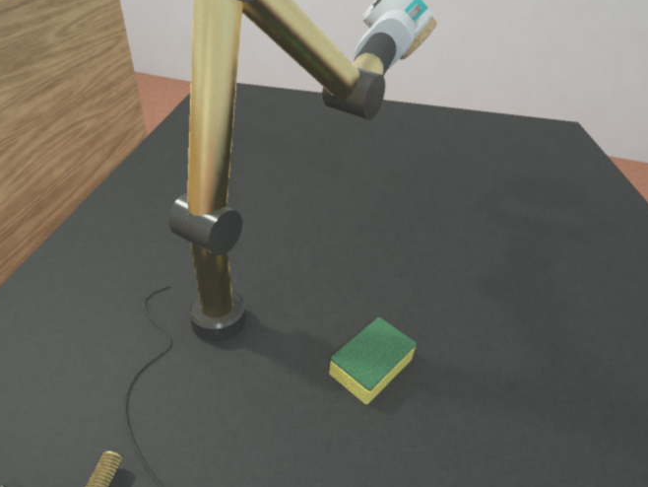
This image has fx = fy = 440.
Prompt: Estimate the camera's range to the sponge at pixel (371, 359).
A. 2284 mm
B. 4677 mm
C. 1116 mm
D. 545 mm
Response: D

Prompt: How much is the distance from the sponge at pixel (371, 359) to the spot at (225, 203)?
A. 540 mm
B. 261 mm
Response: B

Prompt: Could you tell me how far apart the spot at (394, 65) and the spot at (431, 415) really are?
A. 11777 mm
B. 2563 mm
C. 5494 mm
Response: B

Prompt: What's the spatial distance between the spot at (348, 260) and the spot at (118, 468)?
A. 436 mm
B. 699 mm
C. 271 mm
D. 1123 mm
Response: A

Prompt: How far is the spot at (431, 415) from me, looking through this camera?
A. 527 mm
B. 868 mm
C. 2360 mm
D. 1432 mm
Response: A

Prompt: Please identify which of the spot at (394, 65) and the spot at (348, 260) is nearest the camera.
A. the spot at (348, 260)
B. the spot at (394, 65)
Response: A

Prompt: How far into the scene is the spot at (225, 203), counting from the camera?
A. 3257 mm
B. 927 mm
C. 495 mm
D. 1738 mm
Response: C

